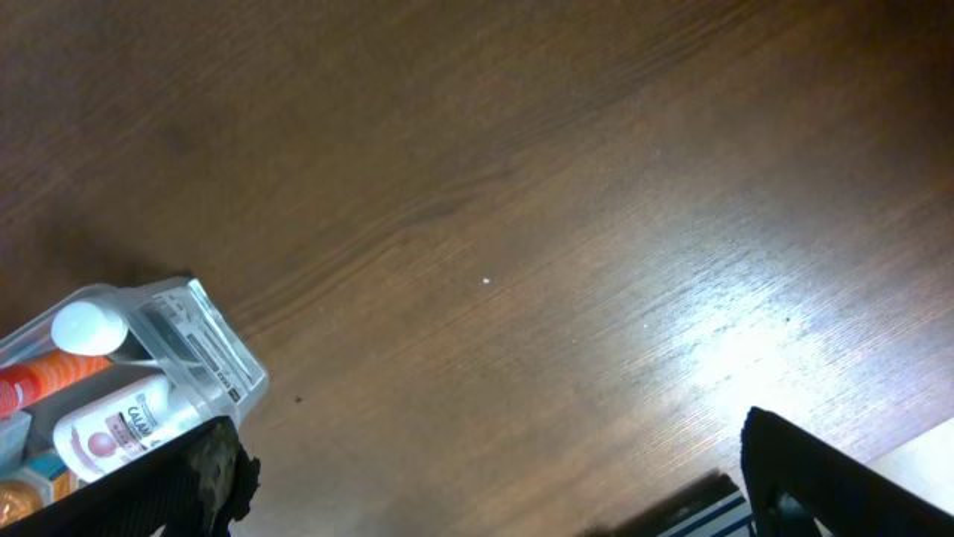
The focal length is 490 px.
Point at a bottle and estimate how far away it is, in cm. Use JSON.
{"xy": [35, 379], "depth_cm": 30.3}
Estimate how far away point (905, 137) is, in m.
0.366
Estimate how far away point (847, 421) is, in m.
0.409
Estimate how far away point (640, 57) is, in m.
0.352
